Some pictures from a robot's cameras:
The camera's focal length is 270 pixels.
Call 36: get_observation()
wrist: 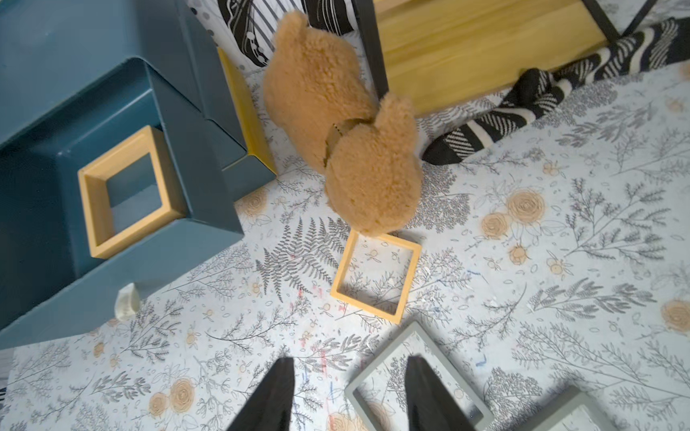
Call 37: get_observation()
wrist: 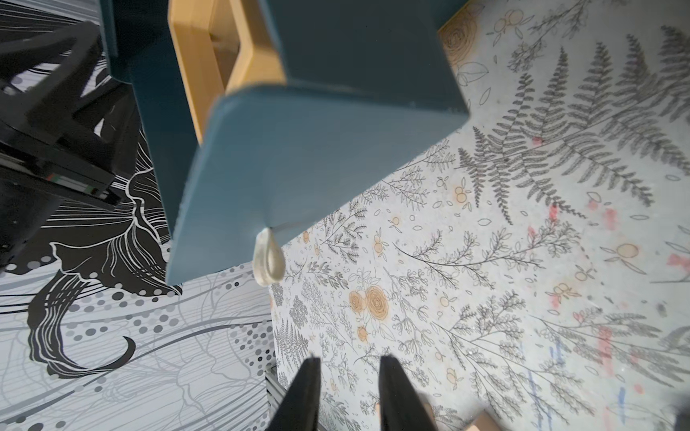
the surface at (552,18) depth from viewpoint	173 millimeters
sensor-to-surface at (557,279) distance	184 millimeters
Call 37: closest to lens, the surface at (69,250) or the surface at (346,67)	the surface at (346,67)
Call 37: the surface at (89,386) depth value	482 millimeters
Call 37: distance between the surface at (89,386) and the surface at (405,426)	672 millimeters
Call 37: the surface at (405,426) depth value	63 millimeters
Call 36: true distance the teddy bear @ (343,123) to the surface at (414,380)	256 millimeters
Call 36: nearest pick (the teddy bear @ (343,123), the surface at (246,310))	the teddy bear @ (343,123)
